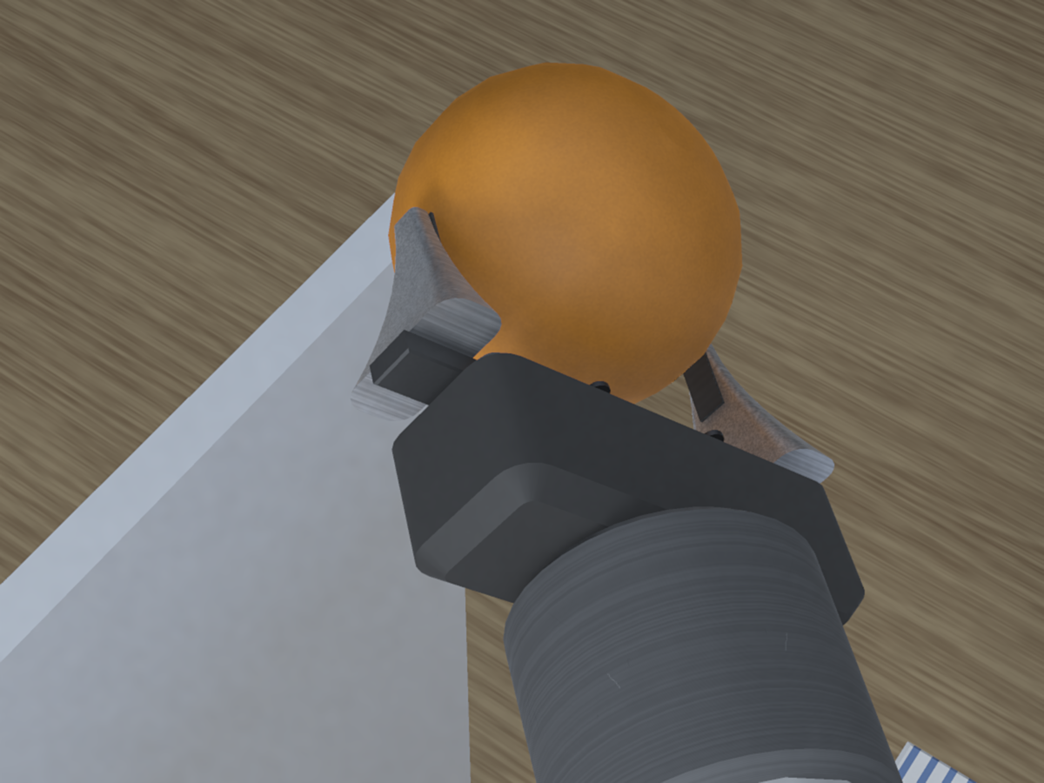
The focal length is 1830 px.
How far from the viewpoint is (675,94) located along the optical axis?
183.7 cm

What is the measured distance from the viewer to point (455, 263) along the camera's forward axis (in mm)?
398

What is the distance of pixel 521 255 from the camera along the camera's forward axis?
0.39 meters

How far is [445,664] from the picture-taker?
3.190 ft

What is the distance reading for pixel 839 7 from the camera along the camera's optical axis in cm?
191.5

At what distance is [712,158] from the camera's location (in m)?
0.42

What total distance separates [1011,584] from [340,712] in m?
0.80

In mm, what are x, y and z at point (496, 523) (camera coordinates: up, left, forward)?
(-24, 5, 339)

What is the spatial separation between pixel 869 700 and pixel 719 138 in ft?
4.93

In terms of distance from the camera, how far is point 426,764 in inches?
40.69

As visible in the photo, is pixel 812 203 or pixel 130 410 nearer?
pixel 130 410

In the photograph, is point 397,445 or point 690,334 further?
point 690,334

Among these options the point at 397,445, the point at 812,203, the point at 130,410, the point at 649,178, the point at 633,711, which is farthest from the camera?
the point at 812,203

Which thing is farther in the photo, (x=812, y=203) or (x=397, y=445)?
(x=812, y=203)

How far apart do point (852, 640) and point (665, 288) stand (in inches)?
44.33

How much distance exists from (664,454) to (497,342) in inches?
2.10

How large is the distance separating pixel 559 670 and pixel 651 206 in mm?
111

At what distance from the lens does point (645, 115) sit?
0.41 meters

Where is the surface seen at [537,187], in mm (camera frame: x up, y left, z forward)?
(44, -3, 391)

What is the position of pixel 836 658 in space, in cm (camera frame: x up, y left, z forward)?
(-4.8, -5.7, 33.3)

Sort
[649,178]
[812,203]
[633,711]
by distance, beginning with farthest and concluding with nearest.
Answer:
[812,203], [649,178], [633,711]

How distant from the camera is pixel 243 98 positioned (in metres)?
1.83

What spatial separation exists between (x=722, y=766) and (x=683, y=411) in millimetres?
1305
